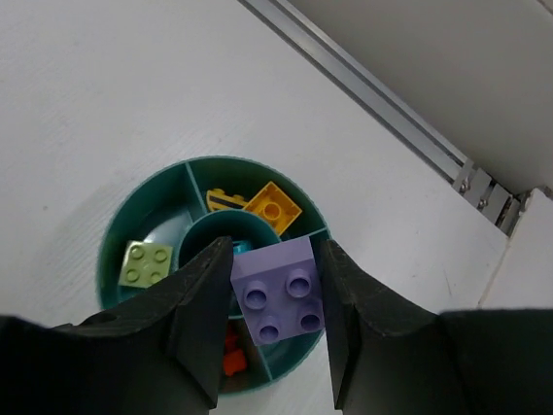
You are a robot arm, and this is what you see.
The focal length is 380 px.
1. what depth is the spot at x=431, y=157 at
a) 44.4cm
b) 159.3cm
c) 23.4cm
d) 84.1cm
a)
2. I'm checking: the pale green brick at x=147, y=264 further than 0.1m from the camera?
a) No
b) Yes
b)
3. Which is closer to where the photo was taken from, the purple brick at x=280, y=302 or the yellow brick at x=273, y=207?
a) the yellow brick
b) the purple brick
b)
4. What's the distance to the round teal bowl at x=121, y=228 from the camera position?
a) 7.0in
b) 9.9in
b)
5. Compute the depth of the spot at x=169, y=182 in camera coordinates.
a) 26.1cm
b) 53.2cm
a)
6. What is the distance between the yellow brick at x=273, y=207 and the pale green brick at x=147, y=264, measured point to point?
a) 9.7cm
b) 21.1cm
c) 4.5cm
a)
